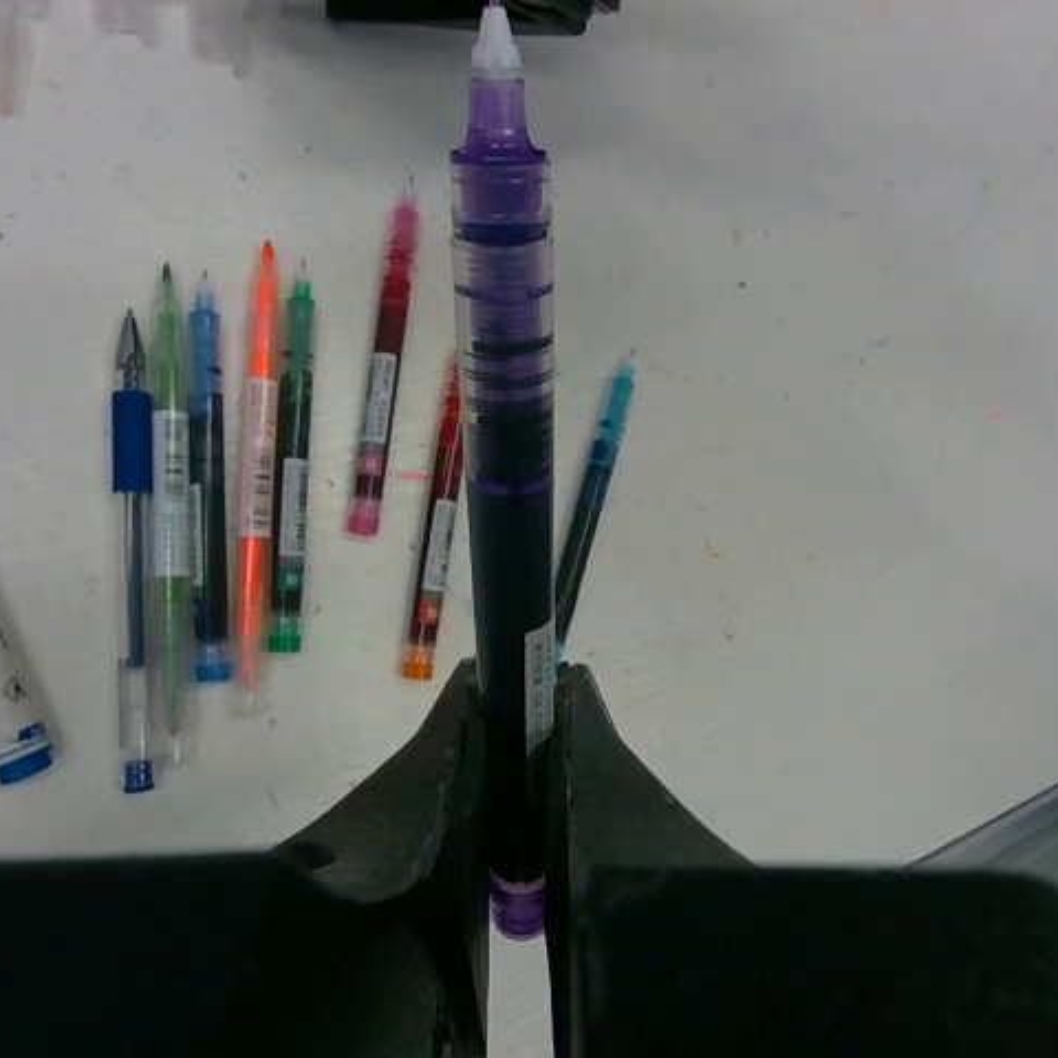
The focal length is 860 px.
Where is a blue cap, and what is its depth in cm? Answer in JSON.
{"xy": [12, 772], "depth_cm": 21.9}
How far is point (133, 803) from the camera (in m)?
0.24
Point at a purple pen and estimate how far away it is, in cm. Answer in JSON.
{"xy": [501, 243], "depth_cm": 8.0}
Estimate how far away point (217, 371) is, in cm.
25.7
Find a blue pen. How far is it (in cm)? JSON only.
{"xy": [624, 380], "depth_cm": 31.5}
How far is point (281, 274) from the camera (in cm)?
27.3
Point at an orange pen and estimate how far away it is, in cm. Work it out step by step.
Position in the image: (261, 386)
Opposite edges: (246, 710), (268, 244)
Size in pixels = √((268 − 246)² + (710 − 244)²) = 467 px
Actual size ≈ 14.4 cm
Distance from the camera = focal length × actual size ÷ size in pixels = 860 × 14.4 ÷ 467 = 26.5 cm
